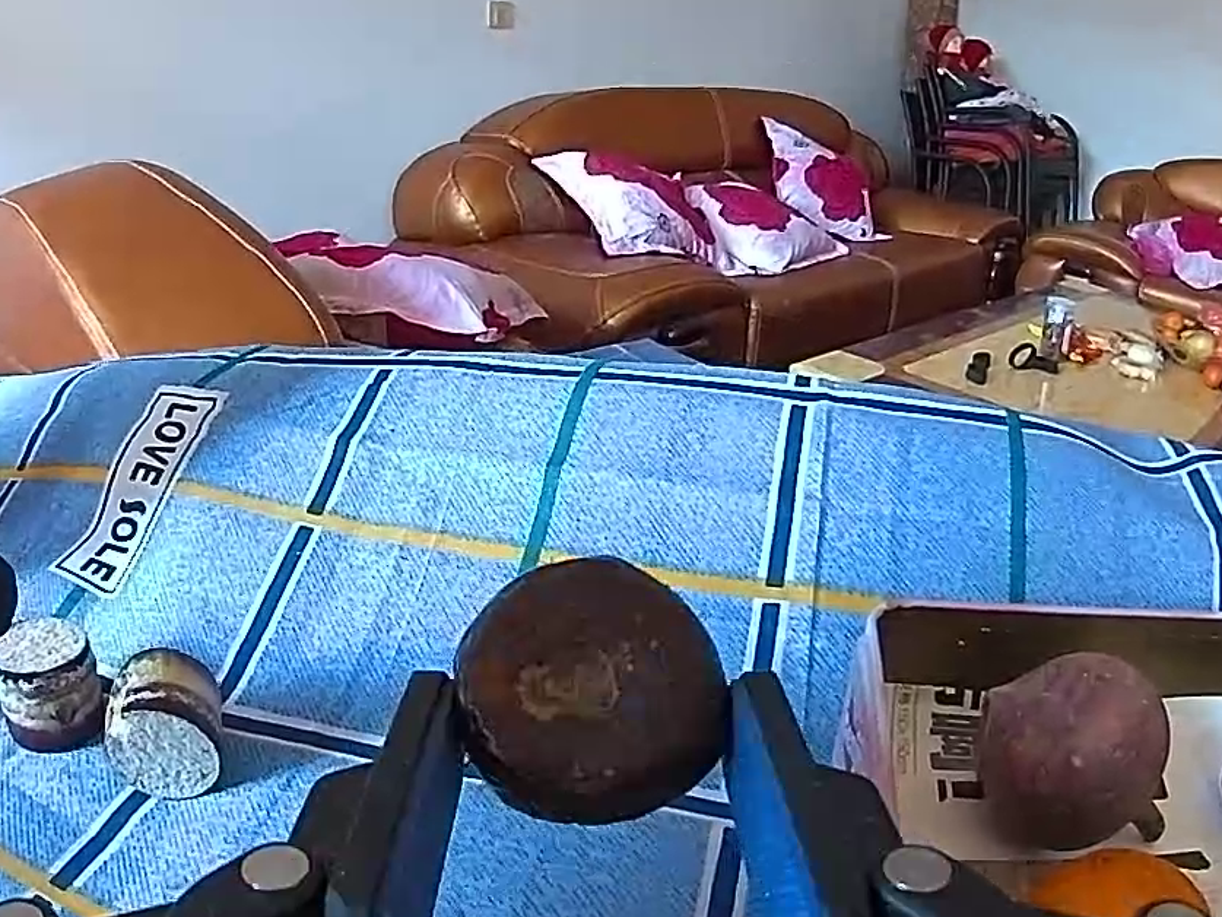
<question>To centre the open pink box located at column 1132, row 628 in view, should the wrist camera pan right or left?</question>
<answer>Right.</answer>
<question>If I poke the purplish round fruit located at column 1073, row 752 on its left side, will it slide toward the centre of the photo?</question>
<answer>No.</answer>
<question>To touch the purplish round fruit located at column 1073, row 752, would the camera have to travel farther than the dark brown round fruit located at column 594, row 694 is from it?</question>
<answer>Yes.</answer>
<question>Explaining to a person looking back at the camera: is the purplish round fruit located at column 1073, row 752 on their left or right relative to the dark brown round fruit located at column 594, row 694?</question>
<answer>Left.</answer>
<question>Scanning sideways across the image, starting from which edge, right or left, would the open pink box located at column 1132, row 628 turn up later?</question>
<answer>Left.</answer>
